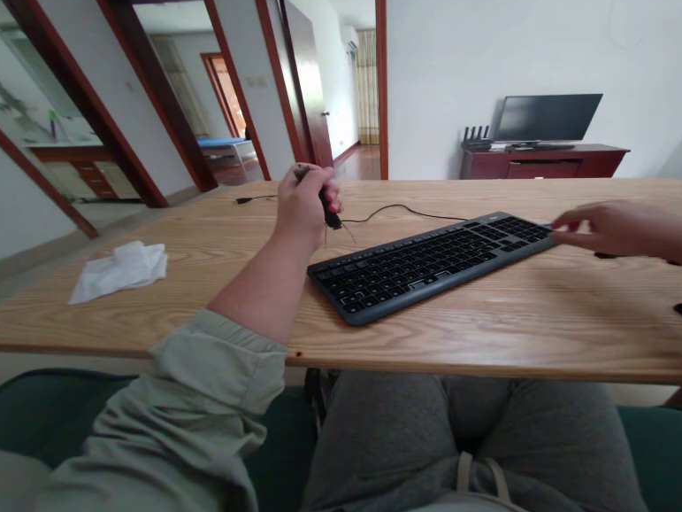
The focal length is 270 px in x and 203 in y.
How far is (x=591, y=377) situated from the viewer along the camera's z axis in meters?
0.229

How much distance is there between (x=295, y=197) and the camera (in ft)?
0.903

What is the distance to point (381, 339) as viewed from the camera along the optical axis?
0.950 feet

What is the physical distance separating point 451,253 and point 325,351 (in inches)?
9.87

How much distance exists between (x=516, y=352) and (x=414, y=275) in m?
0.160

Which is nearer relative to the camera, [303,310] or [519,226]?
[303,310]

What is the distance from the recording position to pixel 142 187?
282.1cm

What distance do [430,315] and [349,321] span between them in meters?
0.093

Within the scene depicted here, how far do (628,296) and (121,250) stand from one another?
764 mm

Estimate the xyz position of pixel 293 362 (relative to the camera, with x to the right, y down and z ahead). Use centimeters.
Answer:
(-4.5, 13.8, 28.4)

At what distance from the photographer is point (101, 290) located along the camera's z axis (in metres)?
0.431

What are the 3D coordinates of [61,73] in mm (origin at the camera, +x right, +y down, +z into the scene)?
(-1760, -1541, 1917)

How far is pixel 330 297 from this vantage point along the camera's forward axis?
340 mm

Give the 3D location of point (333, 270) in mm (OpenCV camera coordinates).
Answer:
(-8, 26, 378)

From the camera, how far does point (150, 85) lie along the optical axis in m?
2.370

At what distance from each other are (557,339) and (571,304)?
0.079 m

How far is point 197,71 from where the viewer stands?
4.853 metres

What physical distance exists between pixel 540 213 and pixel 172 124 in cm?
317.1

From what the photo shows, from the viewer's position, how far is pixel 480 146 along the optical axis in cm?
207.6
